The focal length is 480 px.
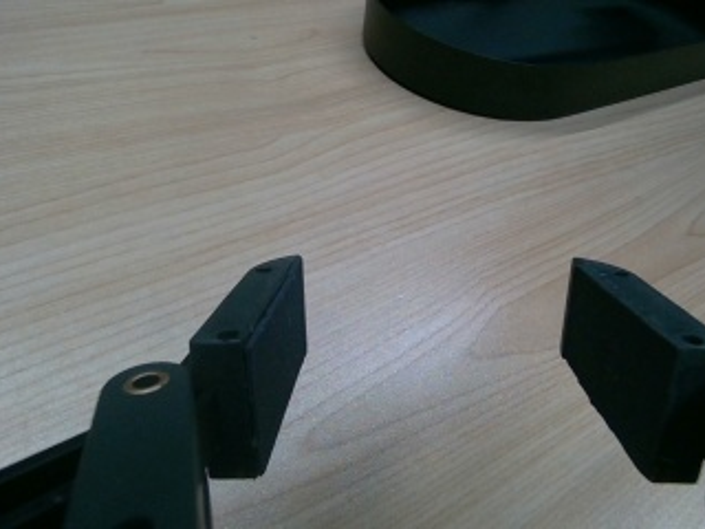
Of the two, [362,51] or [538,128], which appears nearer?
[538,128]

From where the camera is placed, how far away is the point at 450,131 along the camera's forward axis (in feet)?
0.773

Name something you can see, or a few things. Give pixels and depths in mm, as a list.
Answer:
- worktop (89, 166): 199 mm

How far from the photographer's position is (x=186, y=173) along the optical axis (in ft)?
0.659

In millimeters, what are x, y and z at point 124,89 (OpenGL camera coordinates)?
(-108, 84, -236)

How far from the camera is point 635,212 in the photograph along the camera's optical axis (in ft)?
0.677

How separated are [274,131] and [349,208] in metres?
0.060

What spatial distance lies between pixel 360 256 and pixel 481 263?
0.152 ft

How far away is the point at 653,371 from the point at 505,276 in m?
0.108

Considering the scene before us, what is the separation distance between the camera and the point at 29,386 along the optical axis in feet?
0.454

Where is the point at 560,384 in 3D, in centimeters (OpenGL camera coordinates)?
(6.7, -3.9, -14.8)

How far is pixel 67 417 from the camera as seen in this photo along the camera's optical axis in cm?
13.4

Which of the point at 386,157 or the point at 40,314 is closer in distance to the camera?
the point at 40,314

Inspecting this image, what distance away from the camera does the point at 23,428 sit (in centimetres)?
13.1

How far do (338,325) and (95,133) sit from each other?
141 millimetres

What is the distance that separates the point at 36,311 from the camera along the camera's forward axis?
154 mm

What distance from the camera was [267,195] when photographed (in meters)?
0.195

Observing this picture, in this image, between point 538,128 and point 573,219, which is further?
point 538,128
